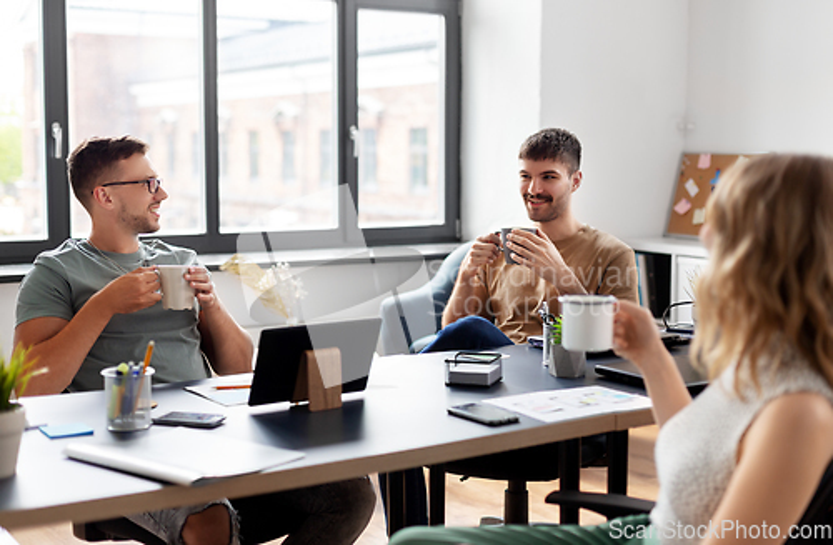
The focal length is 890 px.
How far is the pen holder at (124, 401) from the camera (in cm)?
156.2
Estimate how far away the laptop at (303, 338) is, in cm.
170.6
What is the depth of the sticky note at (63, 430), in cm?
154.2
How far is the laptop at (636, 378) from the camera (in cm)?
196.5
